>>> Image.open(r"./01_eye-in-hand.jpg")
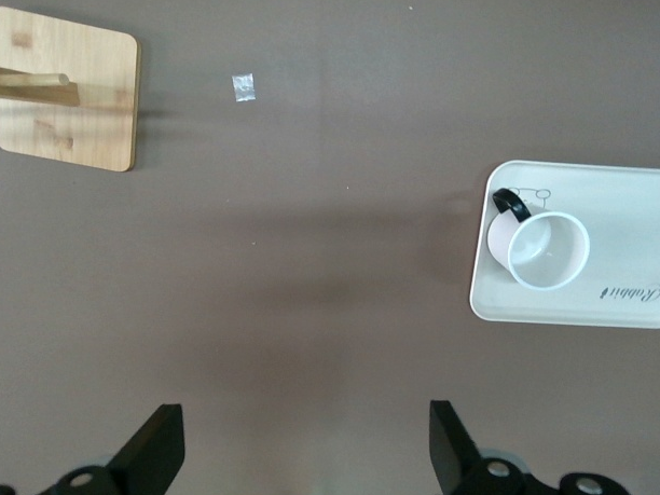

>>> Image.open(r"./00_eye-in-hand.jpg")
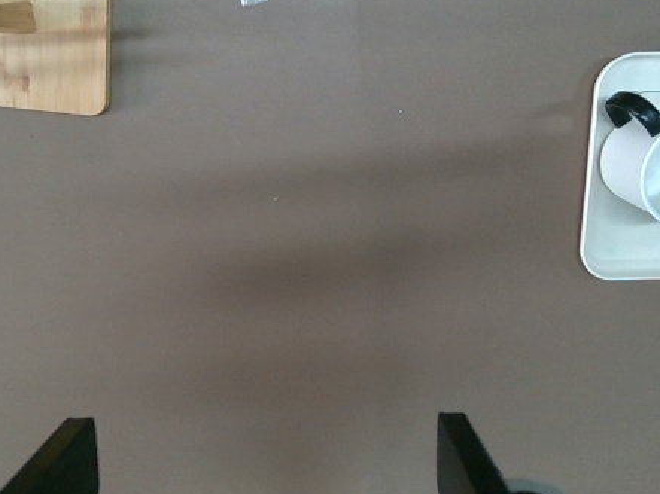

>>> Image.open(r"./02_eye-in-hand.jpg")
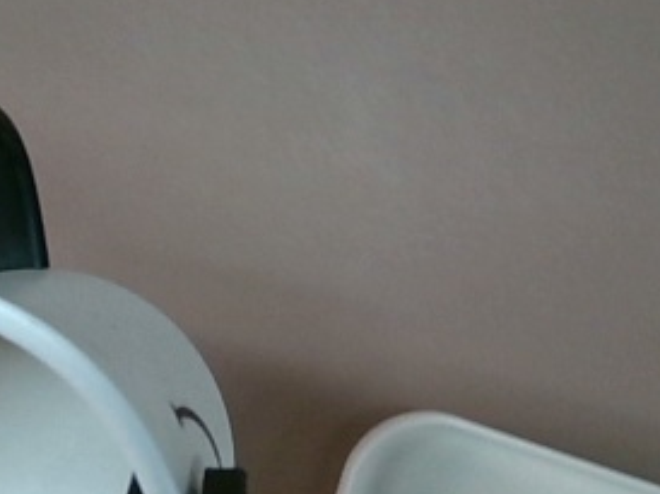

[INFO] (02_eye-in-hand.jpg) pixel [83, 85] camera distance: 39.0 cm
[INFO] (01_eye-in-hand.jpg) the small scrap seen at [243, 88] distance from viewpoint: 50.8 cm
